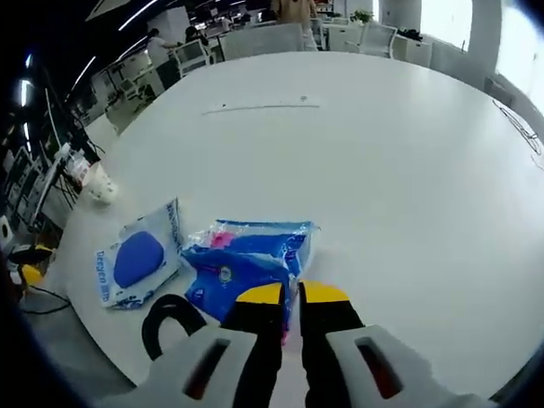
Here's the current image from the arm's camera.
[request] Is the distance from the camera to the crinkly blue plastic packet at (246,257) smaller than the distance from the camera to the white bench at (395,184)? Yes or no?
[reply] Yes.
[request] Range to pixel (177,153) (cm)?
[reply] Estimated at 34.4 cm.
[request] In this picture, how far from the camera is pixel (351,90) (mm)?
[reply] Estimated at 376 mm.
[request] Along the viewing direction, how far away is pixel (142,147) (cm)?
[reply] Its depth is about 40.7 cm.
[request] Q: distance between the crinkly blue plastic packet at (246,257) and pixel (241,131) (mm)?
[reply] That's roughly 271 mm.
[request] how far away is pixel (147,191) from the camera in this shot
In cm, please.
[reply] Roughly 29.9 cm from the viewpoint.
